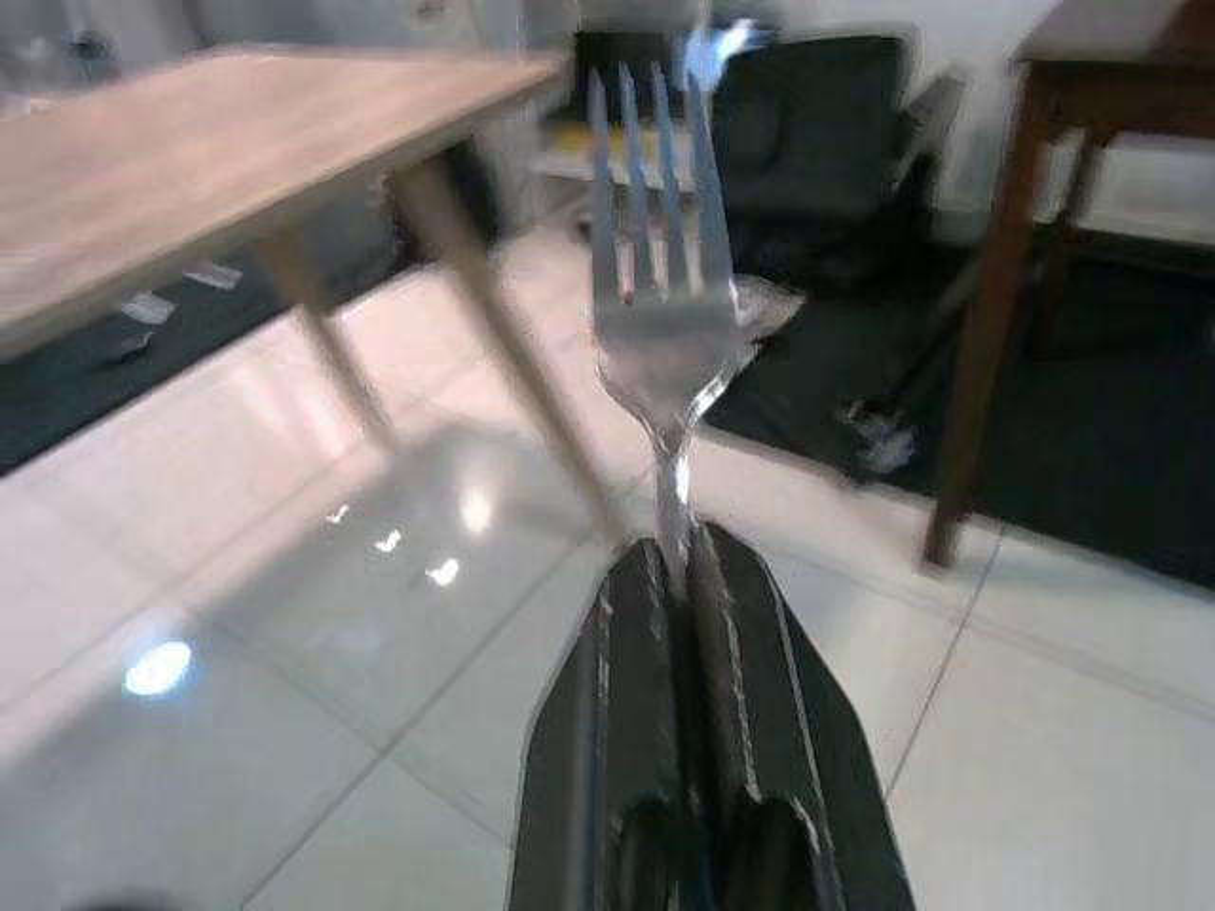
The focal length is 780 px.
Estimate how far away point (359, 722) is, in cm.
92.6
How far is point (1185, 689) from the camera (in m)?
0.84
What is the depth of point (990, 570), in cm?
99.4
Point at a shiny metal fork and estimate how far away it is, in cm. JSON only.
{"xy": [672, 342], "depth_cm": 11.9}
